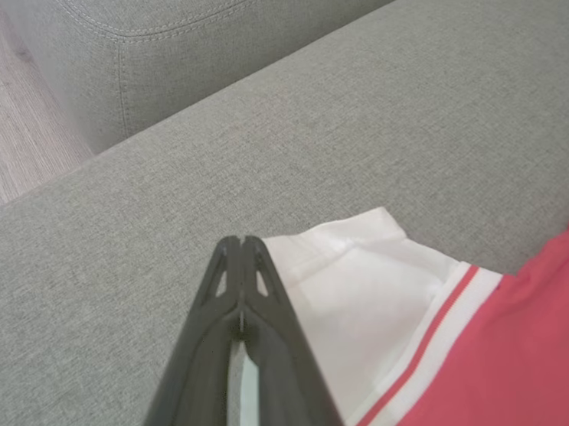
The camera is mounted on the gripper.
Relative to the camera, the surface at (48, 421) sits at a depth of 5.9 in.
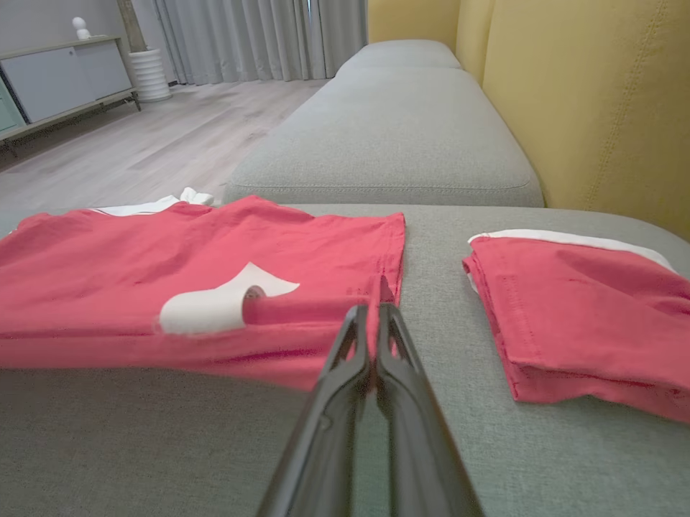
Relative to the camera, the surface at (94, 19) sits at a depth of 108.9 in.
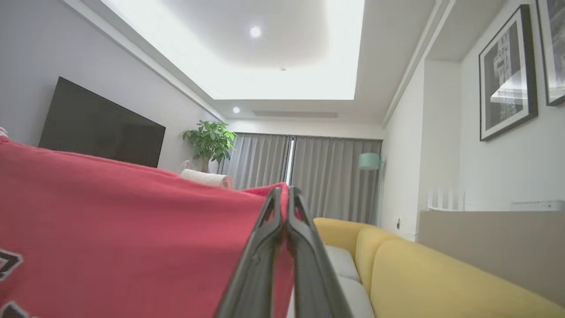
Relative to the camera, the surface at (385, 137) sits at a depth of 134.0 in.
